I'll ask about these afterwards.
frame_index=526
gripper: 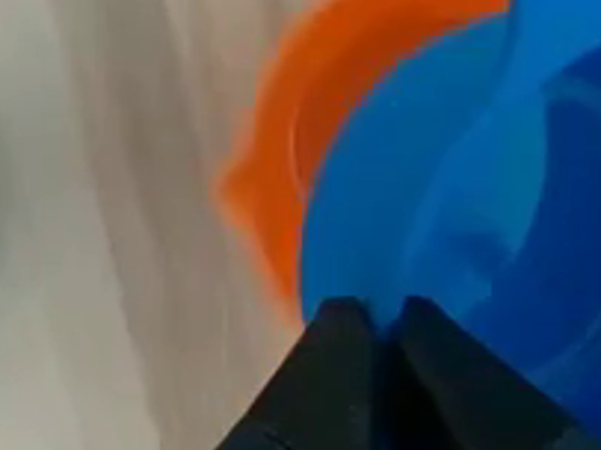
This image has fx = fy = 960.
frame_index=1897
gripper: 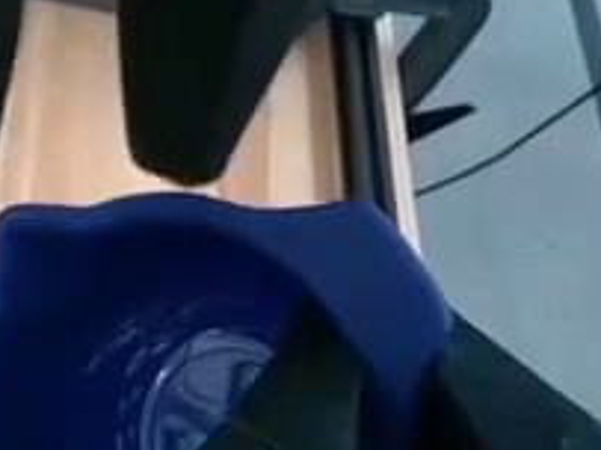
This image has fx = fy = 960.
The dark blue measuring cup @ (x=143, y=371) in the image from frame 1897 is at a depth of 11.6 centimeters.
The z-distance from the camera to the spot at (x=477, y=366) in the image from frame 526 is 8.7 centimeters.
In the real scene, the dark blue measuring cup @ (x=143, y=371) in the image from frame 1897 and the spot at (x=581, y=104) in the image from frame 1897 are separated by 193.3 centimeters, point to point.
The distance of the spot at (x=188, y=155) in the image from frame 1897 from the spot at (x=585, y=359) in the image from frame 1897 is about 162.2 centimeters.
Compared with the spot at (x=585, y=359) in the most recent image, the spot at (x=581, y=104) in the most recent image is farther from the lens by 31.0 centimeters.
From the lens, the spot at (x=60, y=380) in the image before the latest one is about 23.5 centimeters away.
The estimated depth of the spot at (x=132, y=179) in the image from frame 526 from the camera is 22.6 centimeters.
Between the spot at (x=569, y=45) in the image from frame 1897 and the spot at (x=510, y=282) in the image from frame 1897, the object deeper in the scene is the spot at (x=569, y=45) in the image from frame 1897.
